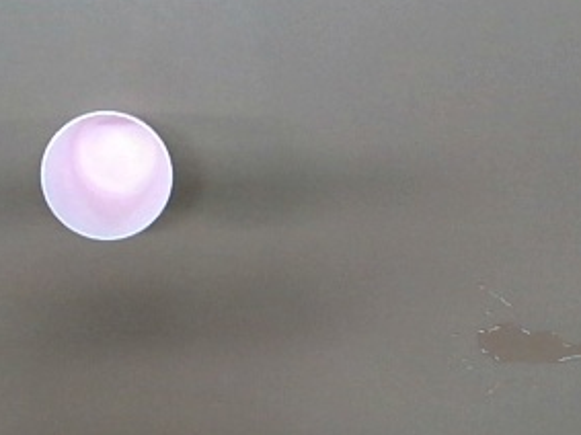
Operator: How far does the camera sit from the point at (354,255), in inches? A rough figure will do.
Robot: roughly 23 in
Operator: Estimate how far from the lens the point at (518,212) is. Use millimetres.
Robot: roughly 585 mm
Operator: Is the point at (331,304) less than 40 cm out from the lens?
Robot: no
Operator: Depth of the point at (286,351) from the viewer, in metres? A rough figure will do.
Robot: roughly 0.59 m
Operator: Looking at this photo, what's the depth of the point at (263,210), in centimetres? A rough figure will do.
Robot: roughly 56 cm
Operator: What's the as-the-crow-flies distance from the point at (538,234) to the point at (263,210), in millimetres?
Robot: roughly 201 mm
